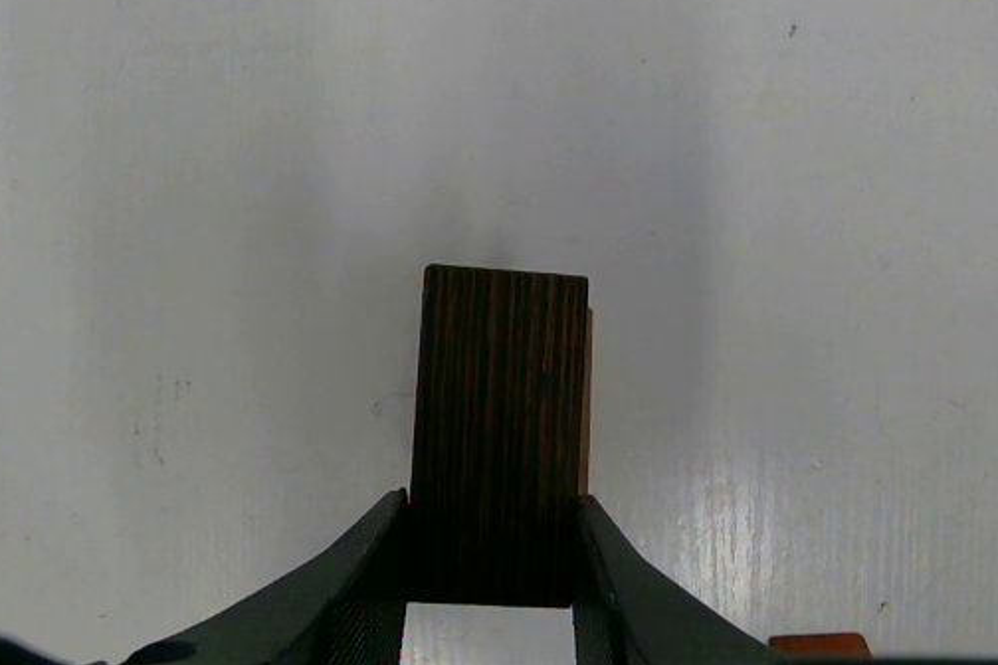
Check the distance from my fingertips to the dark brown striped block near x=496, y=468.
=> 1.6 cm
